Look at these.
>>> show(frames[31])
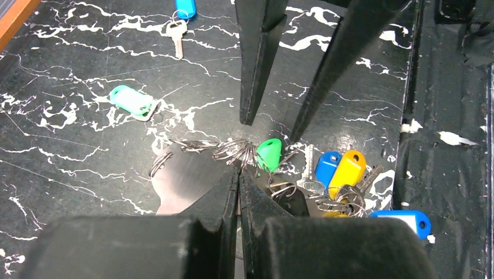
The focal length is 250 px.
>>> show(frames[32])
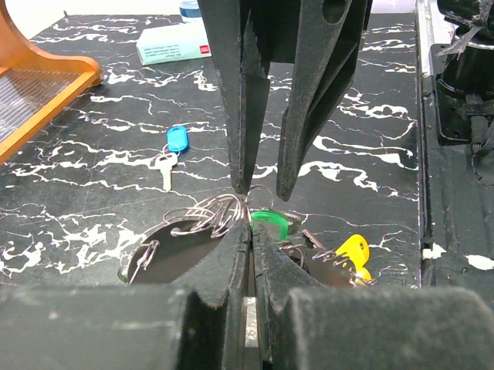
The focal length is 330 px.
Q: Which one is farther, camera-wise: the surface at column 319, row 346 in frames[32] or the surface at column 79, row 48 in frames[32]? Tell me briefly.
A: I'd go with the surface at column 79, row 48 in frames[32].
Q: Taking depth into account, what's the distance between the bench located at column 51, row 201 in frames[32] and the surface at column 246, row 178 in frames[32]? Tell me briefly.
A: That's roughly 27.4 centimetres.
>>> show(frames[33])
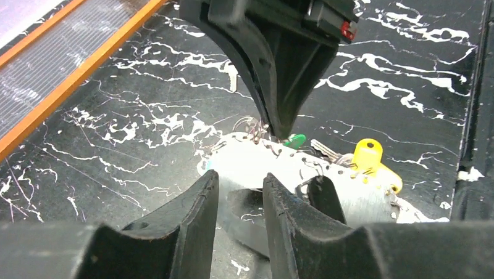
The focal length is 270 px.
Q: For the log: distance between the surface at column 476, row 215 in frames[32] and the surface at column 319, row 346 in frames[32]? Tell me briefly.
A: It comes to 30.0 centimetres.
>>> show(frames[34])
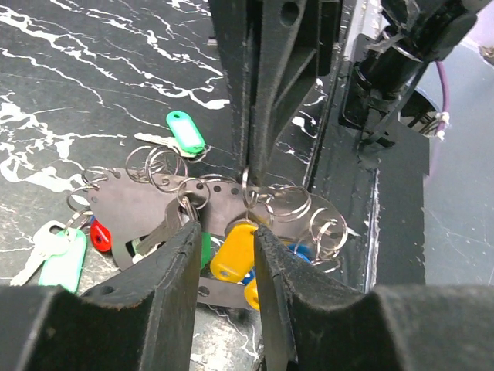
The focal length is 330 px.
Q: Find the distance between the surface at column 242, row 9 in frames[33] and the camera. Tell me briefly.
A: Depth: 11.9 centimetres.
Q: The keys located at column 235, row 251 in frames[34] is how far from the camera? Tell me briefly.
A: 18.2 centimetres.
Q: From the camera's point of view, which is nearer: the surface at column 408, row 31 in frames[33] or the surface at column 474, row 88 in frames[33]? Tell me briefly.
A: It looks like the surface at column 474, row 88 in frames[33] is nearer.
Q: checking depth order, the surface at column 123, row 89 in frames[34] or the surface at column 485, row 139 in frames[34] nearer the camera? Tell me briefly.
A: Should be the surface at column 123, row 89 in frames[34].
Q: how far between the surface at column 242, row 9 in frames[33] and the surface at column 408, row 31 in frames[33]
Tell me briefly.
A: 29.2 centimetres or so.
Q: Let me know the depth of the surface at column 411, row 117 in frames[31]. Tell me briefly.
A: Approximately 23.0 centimetres.
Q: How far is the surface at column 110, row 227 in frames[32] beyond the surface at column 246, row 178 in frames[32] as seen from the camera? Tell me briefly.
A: 15.4 centimetres farther.
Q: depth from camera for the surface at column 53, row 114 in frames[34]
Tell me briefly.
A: Depth: 26.1 centimetres.
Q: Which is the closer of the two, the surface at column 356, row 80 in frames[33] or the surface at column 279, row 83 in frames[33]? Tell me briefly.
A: That would be the surface at column 279, row 83 in frames[33].
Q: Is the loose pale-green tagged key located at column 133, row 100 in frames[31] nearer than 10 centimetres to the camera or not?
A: no
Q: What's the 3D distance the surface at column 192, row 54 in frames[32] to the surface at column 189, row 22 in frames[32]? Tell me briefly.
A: About 7.2 centimetres, straight-line.
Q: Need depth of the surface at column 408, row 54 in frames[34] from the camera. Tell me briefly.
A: The camera is 36.3 centimetres from the surface at column 408, row 54 in frames[34].
